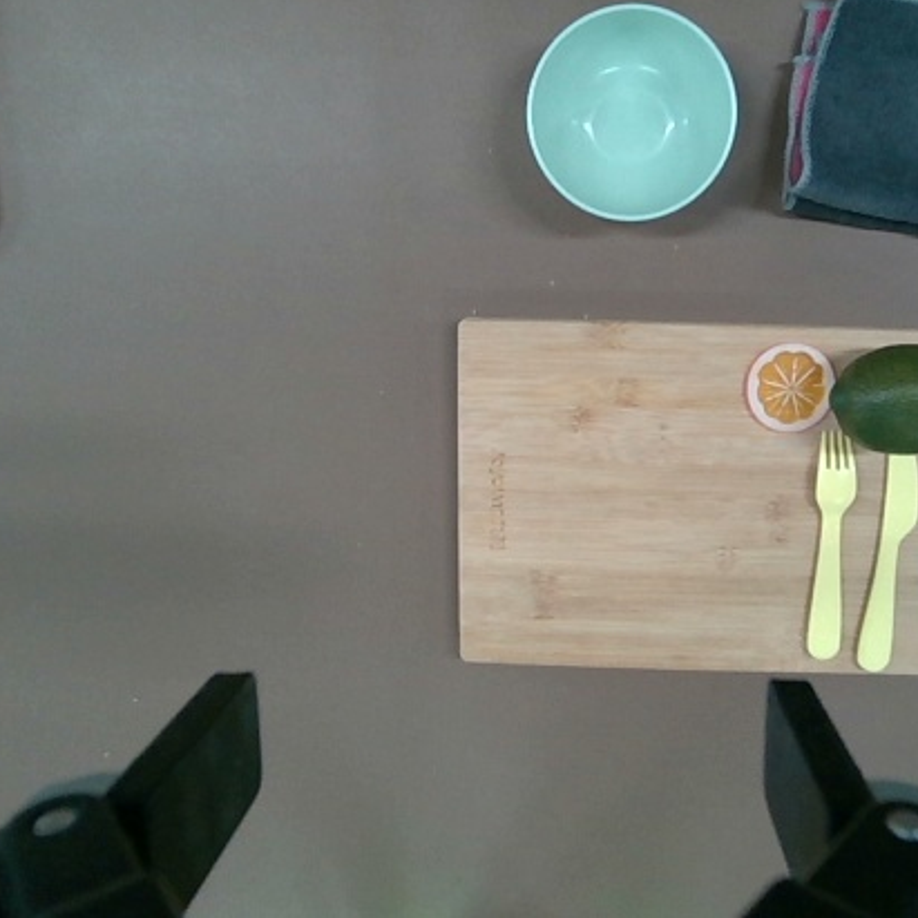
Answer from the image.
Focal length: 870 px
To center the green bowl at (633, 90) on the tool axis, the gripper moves 5 cm right and 20 cm up.
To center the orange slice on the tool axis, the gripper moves 15 cm right and 2 cm up.
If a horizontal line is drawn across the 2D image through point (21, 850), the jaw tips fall above it.
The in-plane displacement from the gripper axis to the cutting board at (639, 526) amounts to 6 cm right and 8 cm down.
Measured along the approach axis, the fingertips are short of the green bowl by 39 cm.
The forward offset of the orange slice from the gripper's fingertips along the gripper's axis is 39 cm.
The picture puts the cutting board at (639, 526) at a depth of 58 cm.
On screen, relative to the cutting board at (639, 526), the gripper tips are lower.
